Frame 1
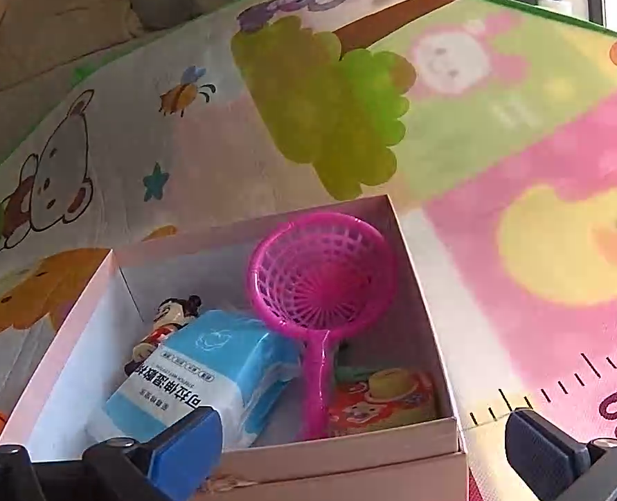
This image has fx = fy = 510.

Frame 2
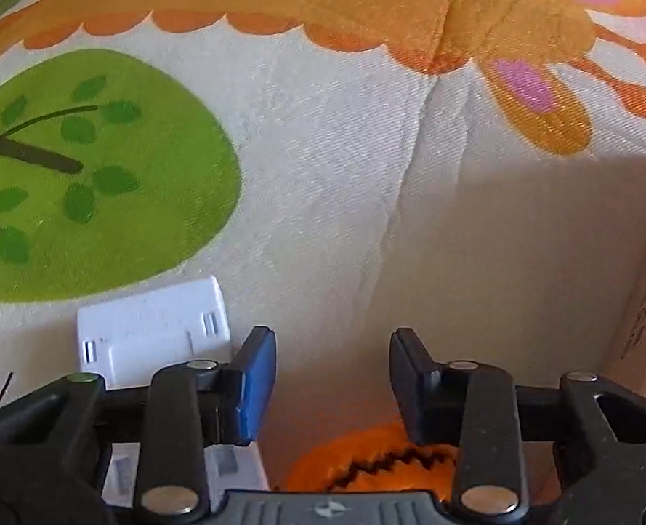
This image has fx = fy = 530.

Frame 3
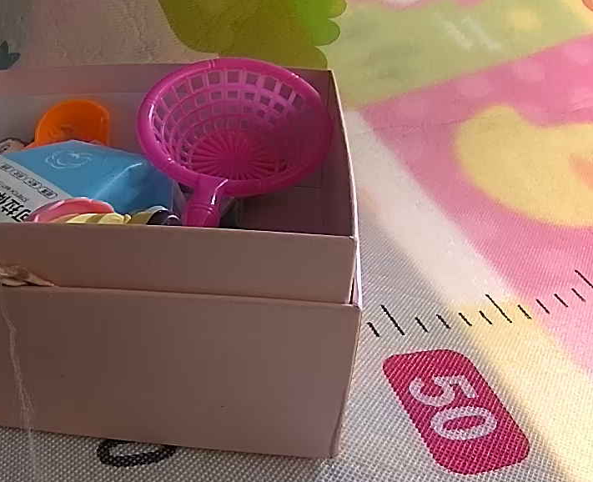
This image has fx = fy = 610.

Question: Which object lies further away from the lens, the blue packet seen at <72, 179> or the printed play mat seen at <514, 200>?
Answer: the printed play mat

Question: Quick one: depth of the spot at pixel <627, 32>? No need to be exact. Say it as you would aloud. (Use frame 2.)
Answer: two hundred fifty-eight millimetres

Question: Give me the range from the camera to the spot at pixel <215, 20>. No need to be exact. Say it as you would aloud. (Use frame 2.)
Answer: two hundred fifty-one millimetres

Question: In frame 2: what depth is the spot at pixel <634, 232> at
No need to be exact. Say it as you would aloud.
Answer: one hundred ninety-two millimetres

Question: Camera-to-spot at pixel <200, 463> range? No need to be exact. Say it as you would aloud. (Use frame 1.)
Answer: one hundred fourteen millimetres

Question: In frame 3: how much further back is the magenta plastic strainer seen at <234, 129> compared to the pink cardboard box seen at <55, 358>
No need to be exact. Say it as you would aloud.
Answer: one hundred thirty-eight millimetres

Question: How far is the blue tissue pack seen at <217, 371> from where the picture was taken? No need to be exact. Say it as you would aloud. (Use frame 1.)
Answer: two hundred thirty-nine millimetres

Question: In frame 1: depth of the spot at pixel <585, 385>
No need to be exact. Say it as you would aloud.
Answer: two hundred twenty-six millimetres

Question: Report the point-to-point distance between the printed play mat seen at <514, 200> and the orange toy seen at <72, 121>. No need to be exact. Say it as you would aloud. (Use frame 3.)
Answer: two hundred thirty-five millimetres

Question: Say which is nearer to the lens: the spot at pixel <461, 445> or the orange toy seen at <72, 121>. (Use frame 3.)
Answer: the spot at pixel <461, 445>

